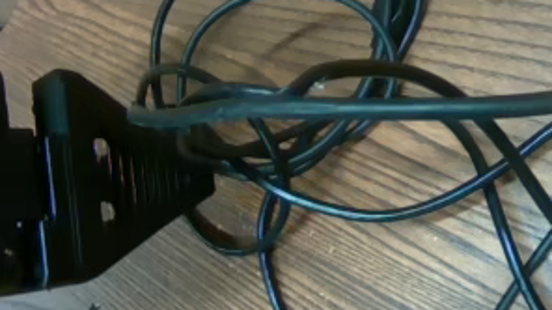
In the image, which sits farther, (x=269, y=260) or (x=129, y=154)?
(x=269, y=260)

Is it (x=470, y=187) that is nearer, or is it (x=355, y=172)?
(x=470, y=187)

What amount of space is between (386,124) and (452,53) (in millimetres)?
41

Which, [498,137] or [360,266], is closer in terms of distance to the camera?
[498,137]

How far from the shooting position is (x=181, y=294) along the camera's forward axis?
31.2cm

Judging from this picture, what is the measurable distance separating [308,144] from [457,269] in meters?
0.09

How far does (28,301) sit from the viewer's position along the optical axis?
381 mm

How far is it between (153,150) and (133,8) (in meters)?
0.17

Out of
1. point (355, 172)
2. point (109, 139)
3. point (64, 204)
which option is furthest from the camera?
point (355, 172)

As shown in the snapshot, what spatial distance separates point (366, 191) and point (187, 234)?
0.10 metres

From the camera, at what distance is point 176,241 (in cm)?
31.9

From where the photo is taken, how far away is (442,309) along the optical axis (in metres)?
0.23

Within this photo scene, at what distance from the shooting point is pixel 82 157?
0.20 metres

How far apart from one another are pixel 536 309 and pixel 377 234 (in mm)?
71

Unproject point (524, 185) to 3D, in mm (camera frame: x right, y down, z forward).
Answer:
(93, 12, 217)

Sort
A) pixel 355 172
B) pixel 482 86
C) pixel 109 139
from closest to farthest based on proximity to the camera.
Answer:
pixel 109 139 → pixel 482 86 → pixel 355 172

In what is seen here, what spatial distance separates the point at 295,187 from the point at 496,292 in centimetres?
10.2

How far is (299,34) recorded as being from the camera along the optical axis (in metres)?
0.29

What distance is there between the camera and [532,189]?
21.4cm

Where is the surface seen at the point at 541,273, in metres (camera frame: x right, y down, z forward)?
(0.097, 0.044, 0.212)

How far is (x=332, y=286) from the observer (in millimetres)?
262

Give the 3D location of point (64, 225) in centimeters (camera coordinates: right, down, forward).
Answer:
(-6.2, 2.1, 18.8)

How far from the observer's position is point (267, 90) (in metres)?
0.29
